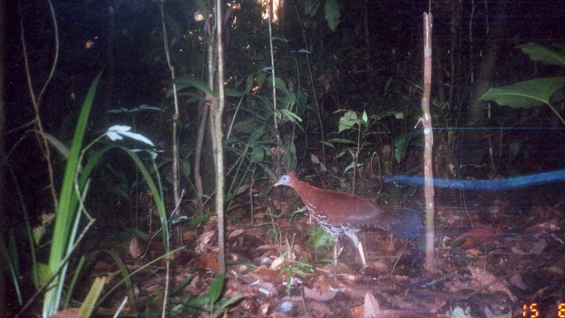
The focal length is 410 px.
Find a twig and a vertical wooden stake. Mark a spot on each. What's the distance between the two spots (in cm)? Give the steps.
Twig: at (36, 111), depth ≈ 123.0 cm
Vertical wooden stake: at (428, 145), depth ≈ 146.6 cm
Gap across the image ≈ 124.4 cm
Depth gap = 146.6 - 123.0 = 23.6 cm
Total distance = sqrt(gap across the image^2 + depth gap^2) = sqrt(124.4^2 + 23.6^2) = 126.6 cm
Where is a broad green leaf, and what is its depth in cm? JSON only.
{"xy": [525, 93], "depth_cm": 136.2}
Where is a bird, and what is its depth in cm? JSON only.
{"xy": [352, 214], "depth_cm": 148.6}
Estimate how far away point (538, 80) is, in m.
1.389
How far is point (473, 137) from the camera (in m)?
1.359
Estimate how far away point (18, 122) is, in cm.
121.0
